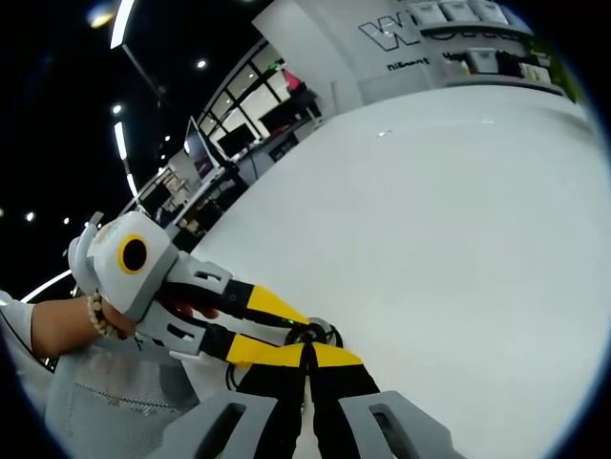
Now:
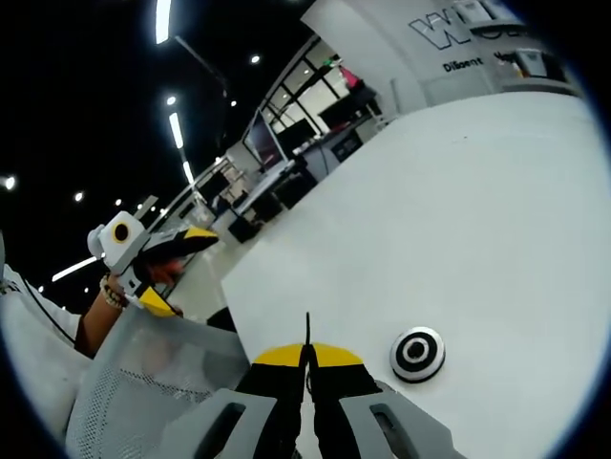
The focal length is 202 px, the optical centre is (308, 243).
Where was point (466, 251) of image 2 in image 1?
[375, 238]
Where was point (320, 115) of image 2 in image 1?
[261, 119]
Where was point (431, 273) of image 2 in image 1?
[337, 263]
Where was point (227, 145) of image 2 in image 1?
[169, 155]
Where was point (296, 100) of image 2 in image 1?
[238, 106]
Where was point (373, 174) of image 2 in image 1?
[297, 174]
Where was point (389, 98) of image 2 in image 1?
[329, 100]
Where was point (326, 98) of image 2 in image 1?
[267, 102]
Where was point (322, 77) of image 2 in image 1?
[265, 82]
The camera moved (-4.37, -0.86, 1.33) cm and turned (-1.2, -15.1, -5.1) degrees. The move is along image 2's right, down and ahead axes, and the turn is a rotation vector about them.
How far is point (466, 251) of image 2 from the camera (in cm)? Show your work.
Same point in image 1: (375, 238)
Lens distortion: too large to triangulate
Depth ≈ 16.0 cm
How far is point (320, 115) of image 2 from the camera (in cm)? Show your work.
Same point in image 1: (261, 119)
Lens distortion: too large to triangulate
Depth ≈ 282.1 cm
